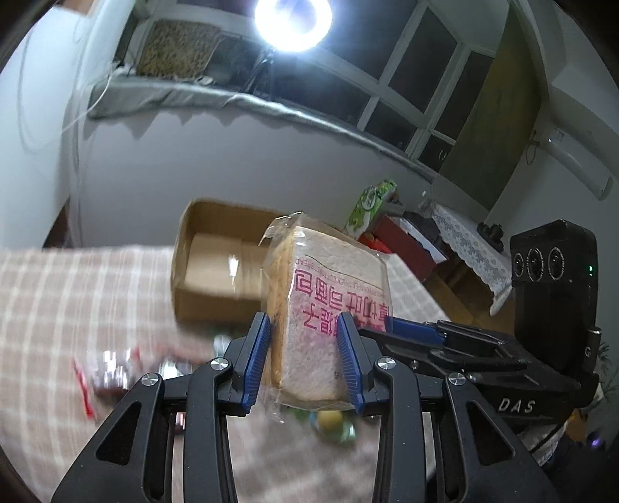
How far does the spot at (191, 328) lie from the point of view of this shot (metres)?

Approximately 0.231 meters

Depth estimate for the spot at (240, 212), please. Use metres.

Approximately 0.343 meters

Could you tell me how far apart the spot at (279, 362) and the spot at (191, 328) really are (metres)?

Approximately 0.170 meters

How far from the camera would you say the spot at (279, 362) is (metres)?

Approximately 0.106 meters

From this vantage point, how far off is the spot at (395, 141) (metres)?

Approximately 1.821 meters

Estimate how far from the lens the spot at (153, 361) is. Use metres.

Approximately 0.183 meters

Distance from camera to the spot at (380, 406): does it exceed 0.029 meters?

Yes

